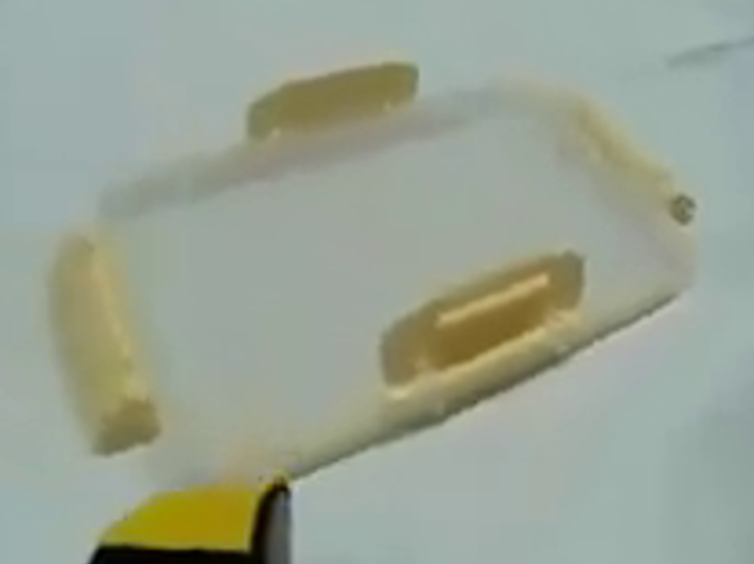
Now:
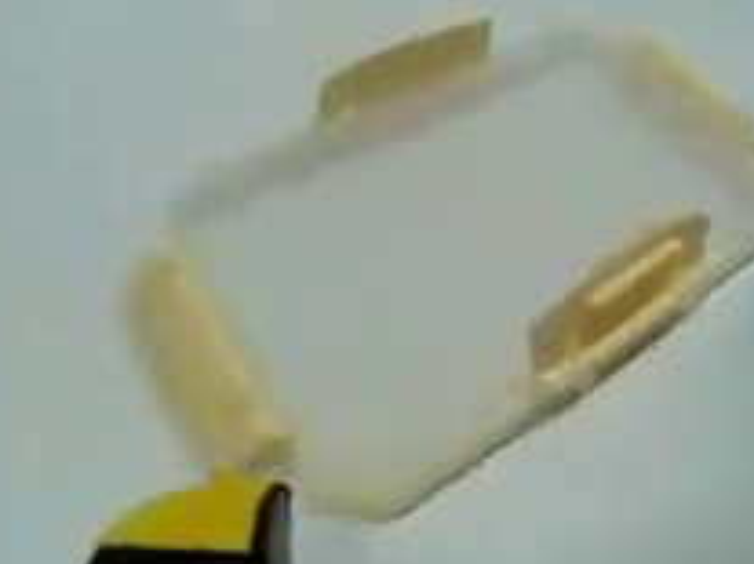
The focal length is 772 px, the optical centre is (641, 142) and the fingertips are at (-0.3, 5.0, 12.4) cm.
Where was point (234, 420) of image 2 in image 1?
[113, 383]
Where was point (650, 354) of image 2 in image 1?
[523, 388]
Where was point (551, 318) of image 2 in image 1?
[399, 332]
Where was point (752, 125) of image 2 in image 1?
[667, 186]
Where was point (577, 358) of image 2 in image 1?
[431, 378]
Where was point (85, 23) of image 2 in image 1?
[70, 32]
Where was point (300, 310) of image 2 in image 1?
[200, 302]
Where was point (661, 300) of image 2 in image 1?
[531, 335]
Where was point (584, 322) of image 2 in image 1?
[435, 342]
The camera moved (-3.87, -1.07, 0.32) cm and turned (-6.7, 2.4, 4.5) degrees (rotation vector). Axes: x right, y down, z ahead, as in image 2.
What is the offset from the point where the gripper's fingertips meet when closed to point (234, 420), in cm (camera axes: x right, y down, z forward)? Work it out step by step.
Same point in image 1: (113, 383)
Lens distortion: too large to triangulate
Depth: about 14.1 cm
Right of the camera: about -8.7 cm
Down from the camera: about 6.0 cm
From the fingertips = (right, down, depth) - fingertips = (-8.7, 6.0, 14.1) - (-0.3, 5.0, 12.4) = (-8.4, 1.0, 1.7) cm
Between the fingers? no
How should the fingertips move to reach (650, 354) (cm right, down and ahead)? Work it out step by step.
Same point in image 1: (523, 388)
Lens distortion: small
With the camera's turn undone = (523, 388) rotated by (6.7, -2.4, -4.5) degrees = (510, 303)
Parallax in x = 510 - 650 = -140 px
Pixels from centre = 510 - 641 = -131 px
Depth = (focal length * move right - pixels from centre * move ahead) / parallax = (772 * (-3.87) - (-131) * 0.32) / (-140) = (-2987.64 - (-41.92)) / (-140) = -2945.72 / (-140) = 21.0 cm
Right of the camera: about 0.2 cm
Down from the camera: about 6.0 cm
From the fingertips = (right, down, depth) - fingertips = (0.2, 6.0, 21.0) - (-0.3, 5.0, 12.4) = (0.5, 1.0, 8.6) cm
Between the fingers? no
